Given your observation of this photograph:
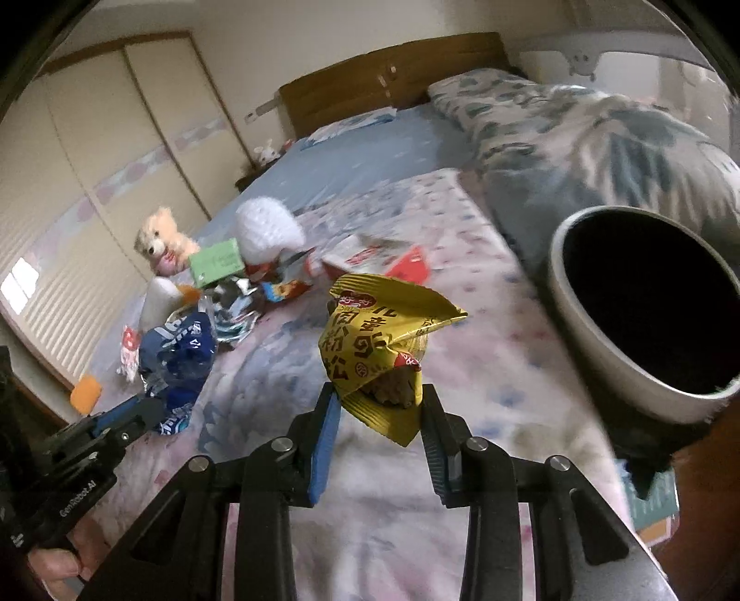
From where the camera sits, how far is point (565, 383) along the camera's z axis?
127mm

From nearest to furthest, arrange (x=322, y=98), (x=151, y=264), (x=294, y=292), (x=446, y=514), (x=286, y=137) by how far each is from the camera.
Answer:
1. (x=446, y=514)
2. (x=294, y=292)
3. (x=151, y=264)
4. (x=322, y=98)
5. (x=286, y=137)

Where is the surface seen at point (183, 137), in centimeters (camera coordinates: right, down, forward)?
(-143.7, -134.5, 143.7)

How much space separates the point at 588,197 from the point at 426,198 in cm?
19.9

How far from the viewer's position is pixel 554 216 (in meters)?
0.25

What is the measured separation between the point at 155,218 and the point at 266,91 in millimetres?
2075

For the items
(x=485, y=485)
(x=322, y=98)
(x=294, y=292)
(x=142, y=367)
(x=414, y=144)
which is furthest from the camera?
(x=322, y=98)

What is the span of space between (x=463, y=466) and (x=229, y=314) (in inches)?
9.19

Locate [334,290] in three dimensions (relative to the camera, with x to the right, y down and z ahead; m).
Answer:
(-0.020, -0.013, 0.134)

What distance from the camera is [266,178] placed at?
1.30m

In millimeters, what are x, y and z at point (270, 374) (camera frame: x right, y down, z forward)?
(-83, 44, 210)

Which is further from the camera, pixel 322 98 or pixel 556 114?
pixel 322 98

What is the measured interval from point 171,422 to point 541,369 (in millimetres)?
241

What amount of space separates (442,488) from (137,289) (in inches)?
70.07

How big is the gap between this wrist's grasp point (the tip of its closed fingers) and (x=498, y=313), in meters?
0.10

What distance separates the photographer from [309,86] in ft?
5.34

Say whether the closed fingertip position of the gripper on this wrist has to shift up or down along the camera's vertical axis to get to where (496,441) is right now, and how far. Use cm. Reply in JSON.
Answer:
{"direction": "down", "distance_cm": 2.5}

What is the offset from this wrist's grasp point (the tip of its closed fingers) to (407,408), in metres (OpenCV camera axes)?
(0.011, -0.001, -0.023)

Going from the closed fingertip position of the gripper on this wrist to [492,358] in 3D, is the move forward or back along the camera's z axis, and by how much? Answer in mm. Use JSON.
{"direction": "forward", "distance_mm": 26}

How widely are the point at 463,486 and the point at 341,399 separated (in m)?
0.06

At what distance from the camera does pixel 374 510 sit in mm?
118

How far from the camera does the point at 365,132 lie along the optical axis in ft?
4.45

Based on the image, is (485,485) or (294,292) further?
(294,292)

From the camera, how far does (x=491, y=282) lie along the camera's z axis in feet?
0.64

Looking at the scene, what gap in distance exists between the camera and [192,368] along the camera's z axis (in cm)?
15.1

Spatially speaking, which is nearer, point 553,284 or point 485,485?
point 485,485

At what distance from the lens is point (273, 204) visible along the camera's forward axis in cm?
22.9
